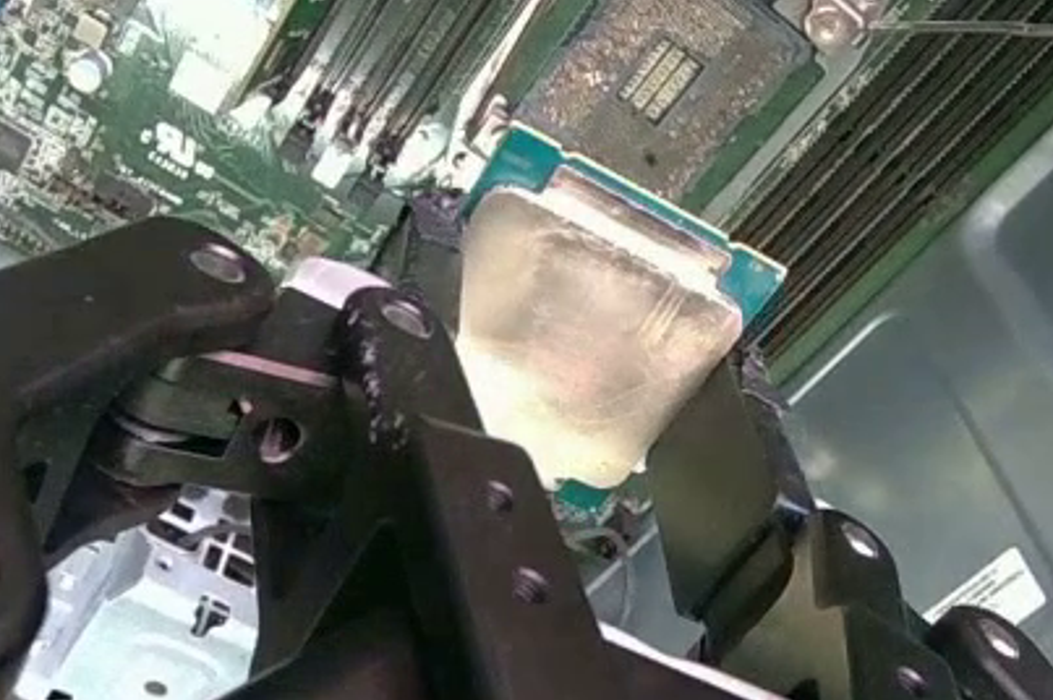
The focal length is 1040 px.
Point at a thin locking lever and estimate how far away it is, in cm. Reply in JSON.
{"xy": [996, 24], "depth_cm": 24.8}
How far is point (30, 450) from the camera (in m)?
0.079
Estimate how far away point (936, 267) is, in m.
0.282
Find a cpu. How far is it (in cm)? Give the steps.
Location: (578, 333)
Edges: (461, 256), (694, 391)
Size in the image = √((694 - 461)² + (391 - 256)²) = 269 px
Real size ≈ 4.0 cm
Depth = focal length · real size / size in the image = 1040 · 4.0 / 269 = 15.5 cm
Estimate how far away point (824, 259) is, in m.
0.288
